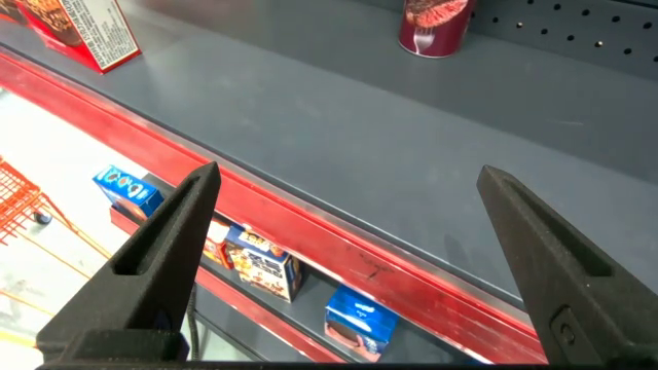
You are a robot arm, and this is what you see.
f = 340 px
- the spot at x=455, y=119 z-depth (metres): 0.320
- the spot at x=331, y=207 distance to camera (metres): 0.256
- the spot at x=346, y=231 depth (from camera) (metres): 0.257
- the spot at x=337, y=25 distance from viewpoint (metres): 0.414
